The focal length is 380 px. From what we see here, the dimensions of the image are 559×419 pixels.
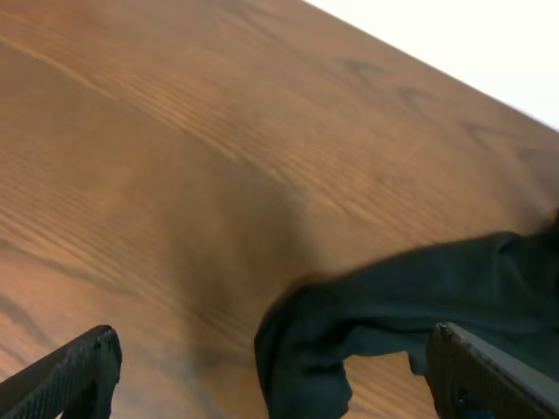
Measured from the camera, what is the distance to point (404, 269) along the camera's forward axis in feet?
1.333

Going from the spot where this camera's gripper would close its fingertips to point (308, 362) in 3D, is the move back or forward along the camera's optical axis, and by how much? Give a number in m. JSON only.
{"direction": "forward", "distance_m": 0.211}

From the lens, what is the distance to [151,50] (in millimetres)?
480

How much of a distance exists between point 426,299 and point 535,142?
0.391 m

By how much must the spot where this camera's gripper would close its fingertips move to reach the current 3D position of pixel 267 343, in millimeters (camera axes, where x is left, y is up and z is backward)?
(9, -84, -235)

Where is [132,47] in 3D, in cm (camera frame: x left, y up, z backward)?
(18.6, 20.6, -47.4)

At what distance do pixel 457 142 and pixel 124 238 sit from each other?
1.531 ft

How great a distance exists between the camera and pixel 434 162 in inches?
20.42

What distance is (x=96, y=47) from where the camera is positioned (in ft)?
1.504

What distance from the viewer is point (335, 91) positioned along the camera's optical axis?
0.533m

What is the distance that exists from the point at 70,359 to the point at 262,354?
0.273 metres

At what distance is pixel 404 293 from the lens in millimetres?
380

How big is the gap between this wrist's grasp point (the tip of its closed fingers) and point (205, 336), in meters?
0.261

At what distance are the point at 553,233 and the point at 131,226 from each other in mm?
513

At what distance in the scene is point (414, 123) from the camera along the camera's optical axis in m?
0.543

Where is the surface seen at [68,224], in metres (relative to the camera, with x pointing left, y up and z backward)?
(0.197, -0.014, -0.349)

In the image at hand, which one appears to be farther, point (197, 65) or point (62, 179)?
point (197, 65)

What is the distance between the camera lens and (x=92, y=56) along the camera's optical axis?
450 millimetres

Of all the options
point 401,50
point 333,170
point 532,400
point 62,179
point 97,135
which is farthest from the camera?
point 401,50

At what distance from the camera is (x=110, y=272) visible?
1.113 ft

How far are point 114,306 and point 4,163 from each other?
18.1cm

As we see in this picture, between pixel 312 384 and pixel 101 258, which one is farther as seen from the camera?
pixel 101 258

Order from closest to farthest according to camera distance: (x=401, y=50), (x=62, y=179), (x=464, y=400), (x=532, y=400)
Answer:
1. (x=532, y=400)
2. (x=464, y=400)
3. (x=62, y=179)
4. (x=401, y=50)

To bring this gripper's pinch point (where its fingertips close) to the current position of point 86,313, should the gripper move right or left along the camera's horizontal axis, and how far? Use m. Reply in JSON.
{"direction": "left", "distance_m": 0.162}

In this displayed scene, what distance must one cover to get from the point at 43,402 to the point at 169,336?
0.278m

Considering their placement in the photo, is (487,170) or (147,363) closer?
(147,363)

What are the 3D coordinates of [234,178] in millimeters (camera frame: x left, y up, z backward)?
(50, 34, -422)
